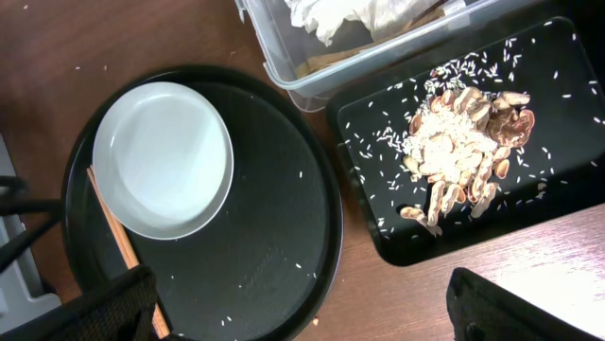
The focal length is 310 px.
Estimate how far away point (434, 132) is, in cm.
32.4
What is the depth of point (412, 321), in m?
0.339
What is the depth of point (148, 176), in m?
0.388
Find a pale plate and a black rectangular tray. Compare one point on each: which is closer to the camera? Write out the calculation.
Pale plate: pixel (163, 151), depth ≈ 38.2 cm
Black rectangular tray: pixel (555, 28), depth ≈ 30.5 cm
Compare the depths: 30.5 < 38.2
Closer to the camera: black rectangular tray
